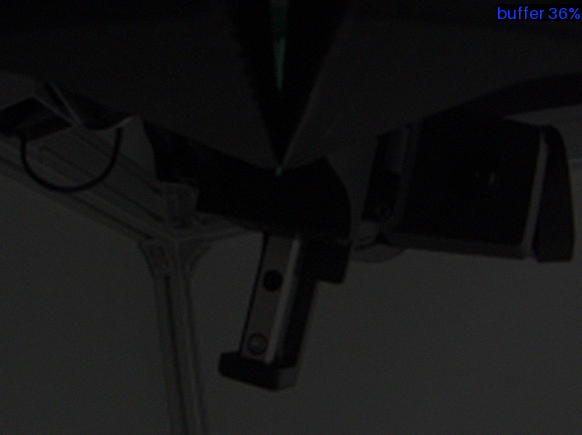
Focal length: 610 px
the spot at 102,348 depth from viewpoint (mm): 622
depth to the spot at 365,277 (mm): 767
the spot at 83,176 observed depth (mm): 586
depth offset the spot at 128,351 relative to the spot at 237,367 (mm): 499
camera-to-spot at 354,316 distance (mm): 756
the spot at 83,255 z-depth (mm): 633
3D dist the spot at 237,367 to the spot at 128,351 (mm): 540
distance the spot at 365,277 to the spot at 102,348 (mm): 340
